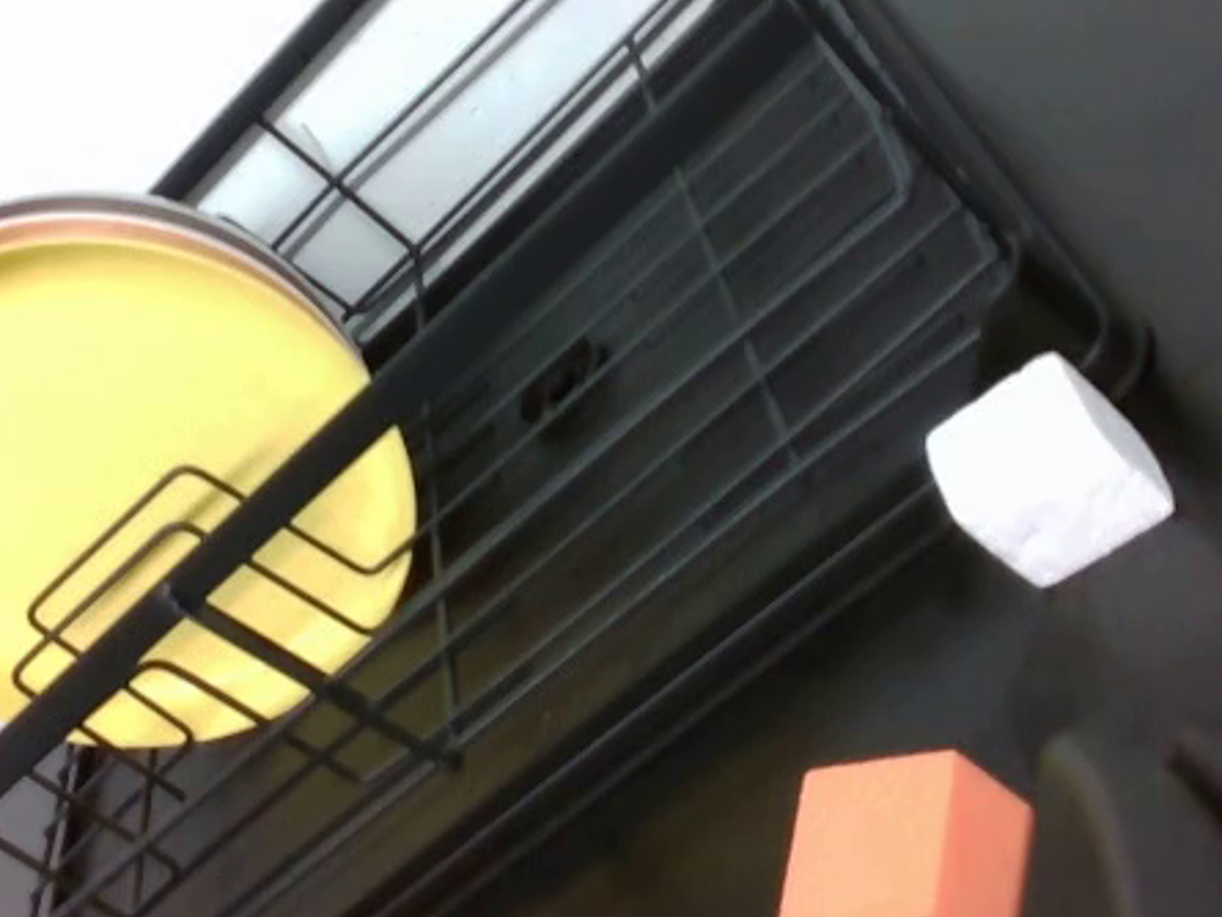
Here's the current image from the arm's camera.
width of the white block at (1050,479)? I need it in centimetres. 4.5
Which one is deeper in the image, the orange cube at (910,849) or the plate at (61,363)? plate
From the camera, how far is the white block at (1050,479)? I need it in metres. 0.365
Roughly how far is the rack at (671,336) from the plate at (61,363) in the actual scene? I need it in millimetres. 194
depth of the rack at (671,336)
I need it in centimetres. 53.1
